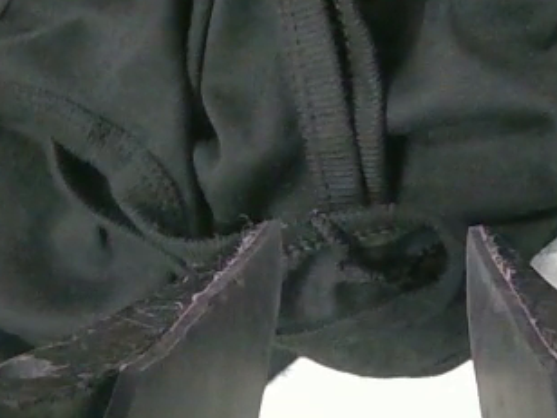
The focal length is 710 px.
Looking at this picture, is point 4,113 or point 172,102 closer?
point 172,102

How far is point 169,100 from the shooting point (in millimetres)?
209

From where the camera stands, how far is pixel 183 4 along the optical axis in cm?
20.8

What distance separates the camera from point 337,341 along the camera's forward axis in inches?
7.95

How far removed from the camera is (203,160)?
20.6 cm

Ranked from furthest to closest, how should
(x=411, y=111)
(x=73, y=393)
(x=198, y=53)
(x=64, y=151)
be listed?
(x=64, y=151)
(x=198, y=53)
(x=411, y=111)
(x=73, y=393)

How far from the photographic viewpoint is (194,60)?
20.8cm

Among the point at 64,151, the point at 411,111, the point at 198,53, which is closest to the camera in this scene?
the point at 411,111

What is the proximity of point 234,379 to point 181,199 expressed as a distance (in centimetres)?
9.9

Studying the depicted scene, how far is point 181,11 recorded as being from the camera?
208mm

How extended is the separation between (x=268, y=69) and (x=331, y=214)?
0.147 feet

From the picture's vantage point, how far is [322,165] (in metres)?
0.20

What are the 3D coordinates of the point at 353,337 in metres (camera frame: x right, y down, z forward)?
(0.021, 0.035, 0.200)

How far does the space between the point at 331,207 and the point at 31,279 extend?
10.2cm

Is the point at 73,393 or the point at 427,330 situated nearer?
the point at 73,393

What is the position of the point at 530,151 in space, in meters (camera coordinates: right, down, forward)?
(0.067, -0.015, 0.181)

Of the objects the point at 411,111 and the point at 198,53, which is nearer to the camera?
the point at 411,111

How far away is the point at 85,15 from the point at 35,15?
2.3 cm

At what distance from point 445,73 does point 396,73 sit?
1.3 centimetres

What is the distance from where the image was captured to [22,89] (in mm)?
221

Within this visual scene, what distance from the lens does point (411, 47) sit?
179mm

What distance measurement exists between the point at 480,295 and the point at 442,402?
4.57 inches

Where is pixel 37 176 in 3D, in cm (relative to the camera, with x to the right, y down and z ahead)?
(-7.8, -1.1, 24.8)
